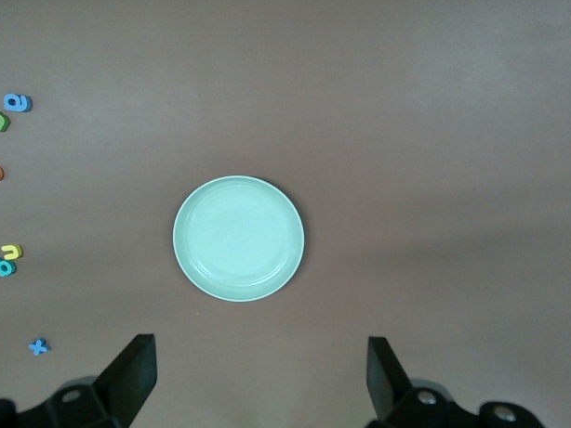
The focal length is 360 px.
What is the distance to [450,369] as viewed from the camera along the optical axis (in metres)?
0.61

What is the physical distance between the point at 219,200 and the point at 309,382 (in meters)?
0.35

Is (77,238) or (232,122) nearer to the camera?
(232,122)

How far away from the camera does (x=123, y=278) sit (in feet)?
1.93

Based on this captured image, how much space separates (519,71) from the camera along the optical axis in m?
0.52

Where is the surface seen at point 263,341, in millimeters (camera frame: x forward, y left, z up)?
(609, 37, -216)

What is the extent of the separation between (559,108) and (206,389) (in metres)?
0.72

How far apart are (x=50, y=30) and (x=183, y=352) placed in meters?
0.54

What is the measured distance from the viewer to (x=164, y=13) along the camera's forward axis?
1.660 feet

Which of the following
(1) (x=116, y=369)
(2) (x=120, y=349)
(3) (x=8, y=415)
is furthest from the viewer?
(2) (x=120, y=349)

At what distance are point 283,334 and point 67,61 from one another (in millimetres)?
535

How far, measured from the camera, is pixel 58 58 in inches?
20.43

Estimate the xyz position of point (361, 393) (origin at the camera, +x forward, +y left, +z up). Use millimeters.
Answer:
(627, -133, -315)

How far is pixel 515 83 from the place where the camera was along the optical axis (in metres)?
0.52

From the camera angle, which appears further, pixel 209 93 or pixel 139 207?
pixel 139 207

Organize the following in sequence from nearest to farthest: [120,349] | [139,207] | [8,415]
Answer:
[8,415] < [139,207] < [120,349]

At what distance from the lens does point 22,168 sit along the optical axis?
0.55m

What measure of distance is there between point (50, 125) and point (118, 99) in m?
0.11

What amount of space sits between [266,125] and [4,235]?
0.45 meters

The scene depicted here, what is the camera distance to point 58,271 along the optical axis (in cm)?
58.6

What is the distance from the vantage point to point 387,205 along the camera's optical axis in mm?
559

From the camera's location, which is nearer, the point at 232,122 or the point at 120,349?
the point at 232,122

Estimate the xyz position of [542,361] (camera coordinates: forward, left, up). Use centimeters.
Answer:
(61.0, -44.3, -25.5)
